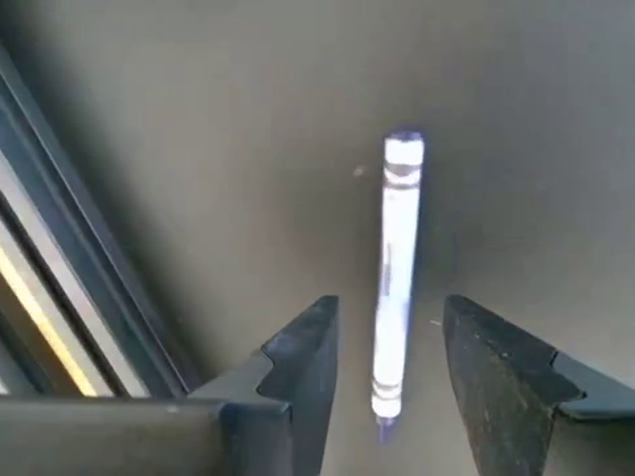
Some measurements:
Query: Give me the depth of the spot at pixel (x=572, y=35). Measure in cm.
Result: The spot at pixel (x=572, y=35) sits about 8.6 cm away.
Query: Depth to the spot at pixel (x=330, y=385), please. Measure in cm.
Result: 9.1 cm, roughly.
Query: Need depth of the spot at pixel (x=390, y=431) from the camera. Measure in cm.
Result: Roughly 13.7 cm.
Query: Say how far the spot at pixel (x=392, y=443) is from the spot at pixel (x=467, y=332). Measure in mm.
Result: Close to 75 mm.
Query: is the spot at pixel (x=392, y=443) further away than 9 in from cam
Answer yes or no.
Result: no
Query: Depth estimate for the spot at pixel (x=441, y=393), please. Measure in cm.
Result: I'd say 12.6 cm.
